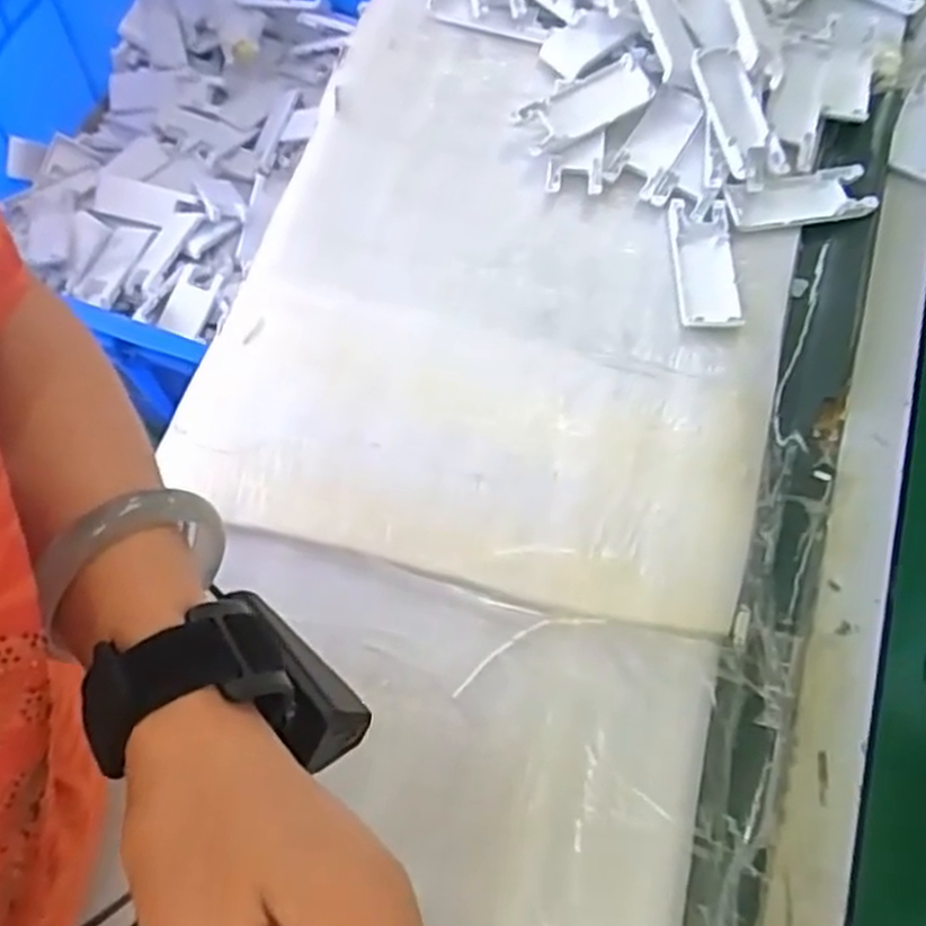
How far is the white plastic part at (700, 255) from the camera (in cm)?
59.5
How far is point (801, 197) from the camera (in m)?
0.613
